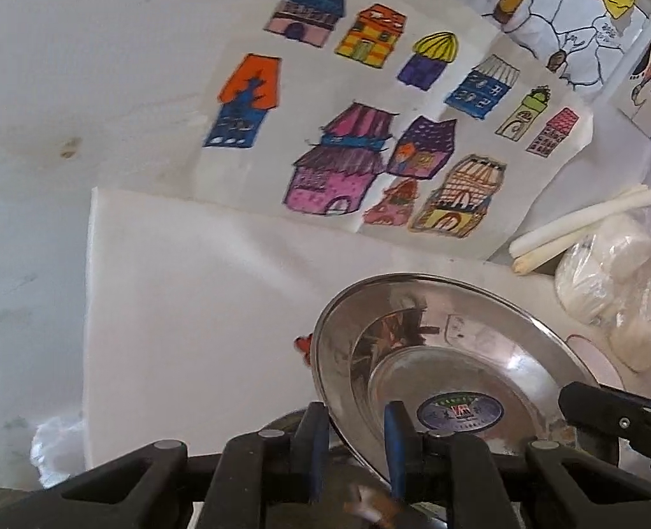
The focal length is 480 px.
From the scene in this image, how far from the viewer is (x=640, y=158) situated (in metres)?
0.498

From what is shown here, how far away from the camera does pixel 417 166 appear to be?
0.414 m

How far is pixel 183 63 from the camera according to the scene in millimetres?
290

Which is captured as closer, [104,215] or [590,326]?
[104,215]

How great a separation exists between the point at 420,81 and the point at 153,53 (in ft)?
0.661

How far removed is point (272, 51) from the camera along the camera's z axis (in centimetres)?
30.4

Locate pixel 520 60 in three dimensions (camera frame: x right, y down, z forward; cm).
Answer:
(16.4, -17.8, 36.0)

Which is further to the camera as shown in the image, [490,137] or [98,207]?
[490,137]

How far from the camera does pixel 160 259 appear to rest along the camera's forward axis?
12.09 inches

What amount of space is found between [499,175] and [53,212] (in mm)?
411

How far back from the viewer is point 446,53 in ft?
1.112

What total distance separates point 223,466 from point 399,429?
0.050 meters

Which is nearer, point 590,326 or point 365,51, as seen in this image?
point 365,51

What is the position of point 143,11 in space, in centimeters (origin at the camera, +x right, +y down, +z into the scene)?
(-11.6, -16.0, 25.5)

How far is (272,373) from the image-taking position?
28.4 cm

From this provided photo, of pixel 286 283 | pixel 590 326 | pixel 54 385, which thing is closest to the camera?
pixel 286 283

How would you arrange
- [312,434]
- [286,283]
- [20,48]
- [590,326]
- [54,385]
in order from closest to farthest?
[312,434] → [20,48] → [286,283] → [54,385] → [590,326]

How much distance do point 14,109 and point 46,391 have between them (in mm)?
345

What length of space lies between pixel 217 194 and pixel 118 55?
139 millimetres

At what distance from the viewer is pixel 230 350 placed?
0.927ft

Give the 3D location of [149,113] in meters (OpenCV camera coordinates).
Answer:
(-0.124, -0.107, 0.306)

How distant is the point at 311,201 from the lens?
41.0 cm

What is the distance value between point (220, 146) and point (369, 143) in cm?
12.1
